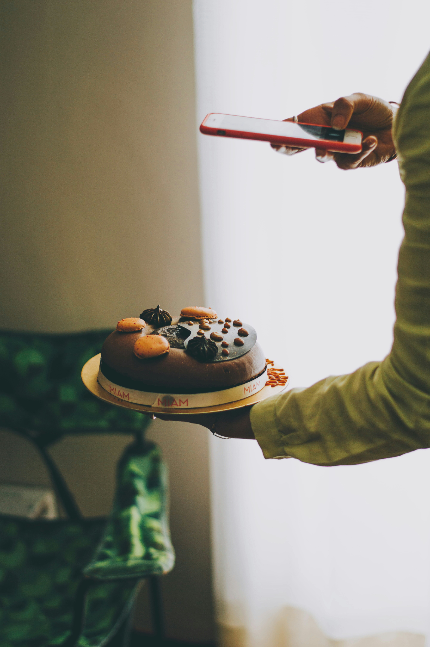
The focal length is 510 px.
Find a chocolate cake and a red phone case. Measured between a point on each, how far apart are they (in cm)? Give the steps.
Chocolate cake: pixel (182, 355), depth ≈ 45.3 cm
Red phone case: pixel (282, 138), depth ≈ 46.5 cm
Difference in the image plane ≈ 21.9 cm
Depth difference = 46.5 - 45.3 = 1.2 cm
Straight-line distance = sqrt(difference in the image plane^2 + depth difference^2) = sqrt(21.9^2 + 1.2^2) = 21.9 cm
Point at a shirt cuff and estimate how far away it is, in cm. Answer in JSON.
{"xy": [267, 429], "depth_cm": 49.5}
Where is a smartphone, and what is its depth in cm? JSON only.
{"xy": [282, 132], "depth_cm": 47.3}
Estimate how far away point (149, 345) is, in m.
0.452
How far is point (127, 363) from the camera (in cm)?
45.4
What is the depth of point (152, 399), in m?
0.440
